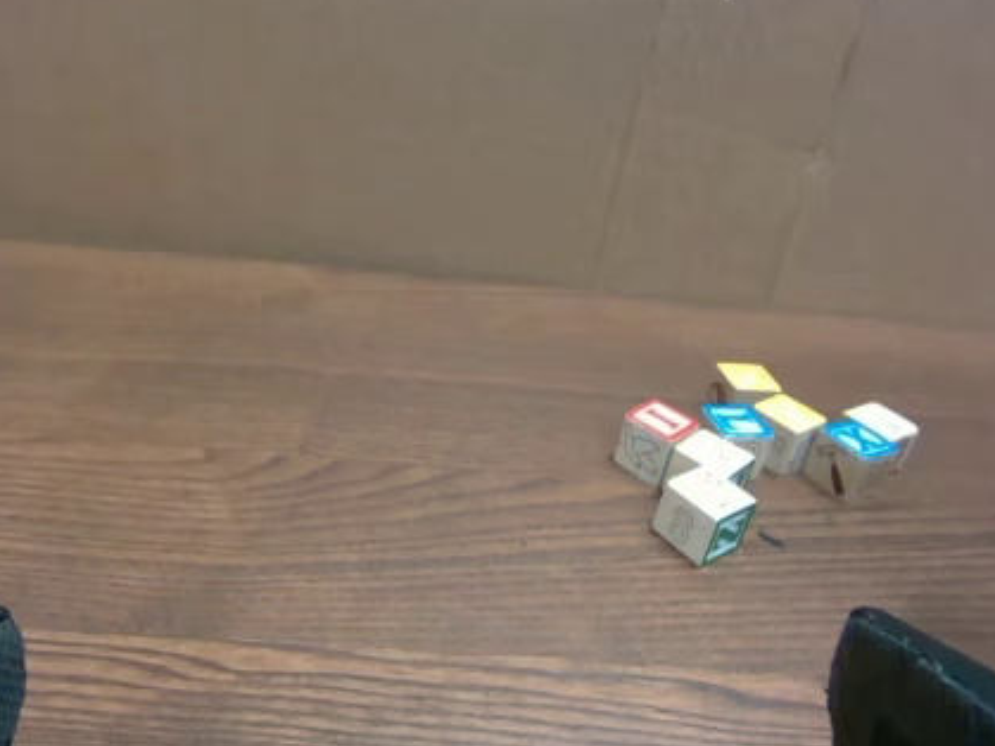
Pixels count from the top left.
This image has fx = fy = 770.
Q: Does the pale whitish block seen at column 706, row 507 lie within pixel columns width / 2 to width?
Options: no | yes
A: yes
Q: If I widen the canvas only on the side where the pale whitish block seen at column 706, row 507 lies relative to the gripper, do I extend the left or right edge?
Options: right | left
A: right
